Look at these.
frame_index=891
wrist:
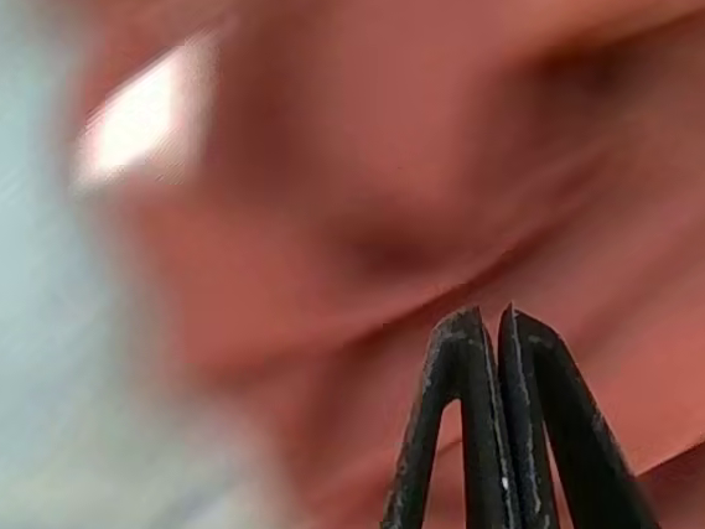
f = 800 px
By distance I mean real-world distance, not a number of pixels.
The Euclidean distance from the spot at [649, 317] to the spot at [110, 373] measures 16 cm.
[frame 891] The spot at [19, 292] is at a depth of 24 cm.
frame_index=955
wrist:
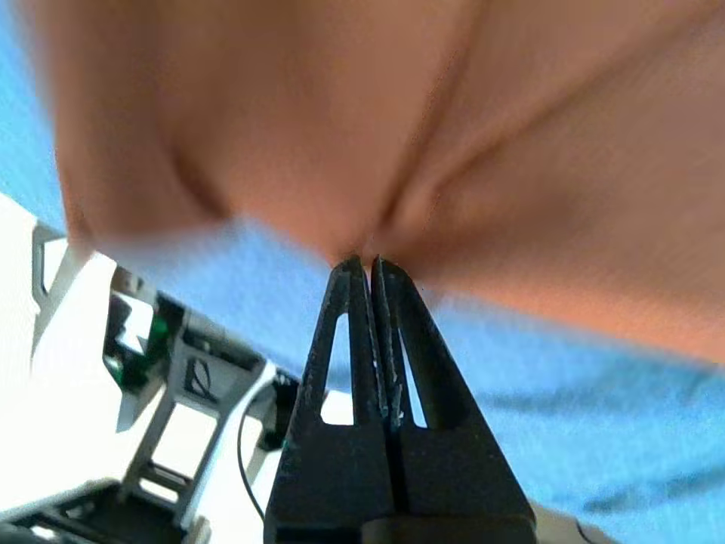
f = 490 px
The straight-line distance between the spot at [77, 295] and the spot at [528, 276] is 76 cm.
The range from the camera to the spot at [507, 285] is 14 cm.
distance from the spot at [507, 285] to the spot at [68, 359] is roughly 83 cm
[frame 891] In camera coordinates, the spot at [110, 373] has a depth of 24 cm.
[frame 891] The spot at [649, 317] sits 20 cm from the camera.
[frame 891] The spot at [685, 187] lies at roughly 20 cm from the camera.
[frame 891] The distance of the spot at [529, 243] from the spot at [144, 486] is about 14 cm.
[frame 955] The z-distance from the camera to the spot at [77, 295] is 72 cm.
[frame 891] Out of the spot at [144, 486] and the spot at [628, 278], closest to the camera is the spot at [628, 278].
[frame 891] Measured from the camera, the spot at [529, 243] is 21 cm away.
